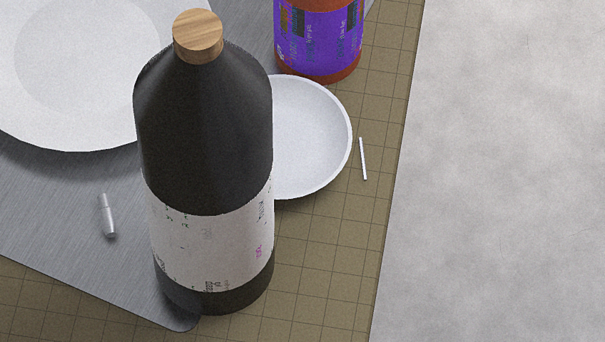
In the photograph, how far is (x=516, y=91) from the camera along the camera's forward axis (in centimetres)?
232.3

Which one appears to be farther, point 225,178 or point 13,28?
point 13,28

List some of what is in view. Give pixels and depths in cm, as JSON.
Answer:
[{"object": "bottle", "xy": [207, 167], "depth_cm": 123.2}]

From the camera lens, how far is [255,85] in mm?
1225

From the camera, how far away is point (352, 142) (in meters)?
1.50

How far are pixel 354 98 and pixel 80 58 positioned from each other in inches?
8.40

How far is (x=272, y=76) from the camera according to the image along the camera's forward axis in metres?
1.50

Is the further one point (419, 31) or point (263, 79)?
point (419, 31)

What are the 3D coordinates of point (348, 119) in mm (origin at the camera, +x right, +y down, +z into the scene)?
(34, -39, 1481)

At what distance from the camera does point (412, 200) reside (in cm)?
225.1

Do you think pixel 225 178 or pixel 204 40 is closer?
pixel 204 40

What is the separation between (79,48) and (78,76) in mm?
25

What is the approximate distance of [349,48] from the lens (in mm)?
1490

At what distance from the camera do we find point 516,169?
2272 mm

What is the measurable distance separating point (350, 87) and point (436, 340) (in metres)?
0.70

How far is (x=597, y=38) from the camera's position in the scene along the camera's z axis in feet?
7.74

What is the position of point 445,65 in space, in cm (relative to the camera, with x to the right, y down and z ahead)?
(16.9, -12.5, 234.0)

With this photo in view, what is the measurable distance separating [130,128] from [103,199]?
60 millimetres
